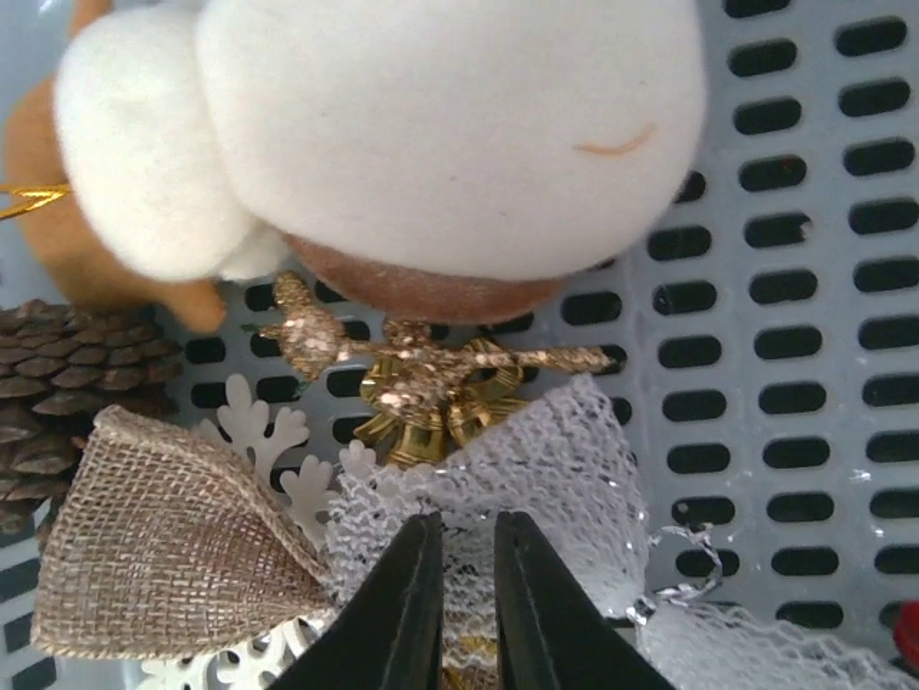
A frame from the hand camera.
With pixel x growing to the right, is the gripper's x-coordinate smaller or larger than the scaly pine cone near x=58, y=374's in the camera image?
Larger
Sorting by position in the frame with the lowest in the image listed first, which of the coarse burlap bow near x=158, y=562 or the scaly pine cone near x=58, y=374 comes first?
The coarse burlap bow
